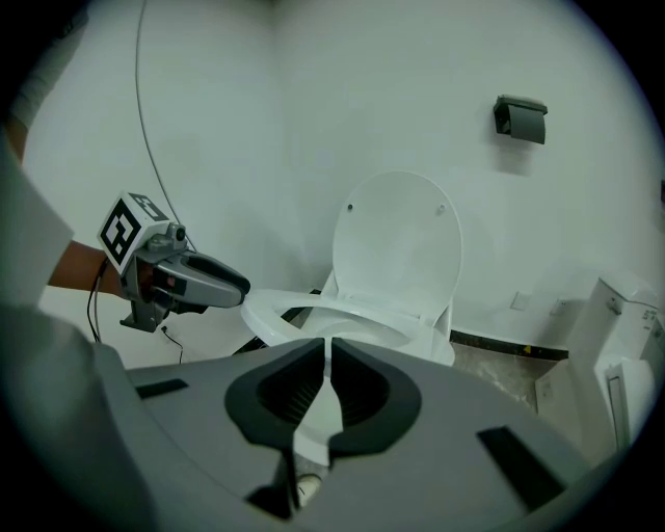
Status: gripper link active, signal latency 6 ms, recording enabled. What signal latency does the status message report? The reported signal latency is 6 ms.
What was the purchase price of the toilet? The photo cannot show that.
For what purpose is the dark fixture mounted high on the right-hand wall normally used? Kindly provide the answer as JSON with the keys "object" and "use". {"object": "toilet paper holder", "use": "holding and dispensing toilet paper"}
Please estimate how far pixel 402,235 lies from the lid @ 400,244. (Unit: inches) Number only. 1.0
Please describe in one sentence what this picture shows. The picture is a wide-angle view over a gripper's dark jaws in a white-walled bathroom, where a second hand-held gripper bearing a black-and-white marker cube is near the raised seat of a white toilet.
